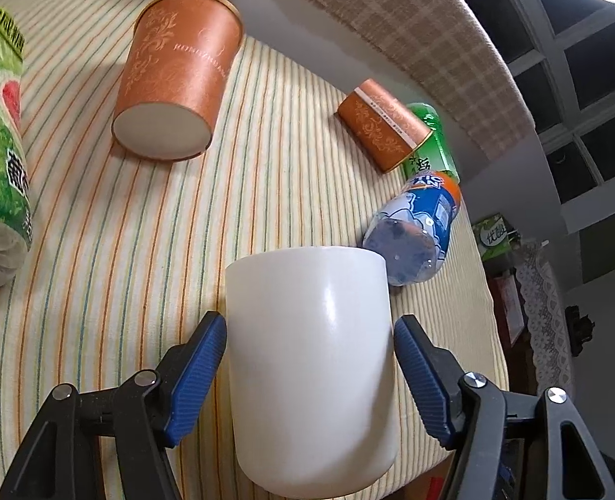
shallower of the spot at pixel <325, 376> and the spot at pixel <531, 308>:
the spot at pixel <325, 376>
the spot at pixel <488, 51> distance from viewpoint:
30 cm
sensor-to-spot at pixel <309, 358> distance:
9 cm
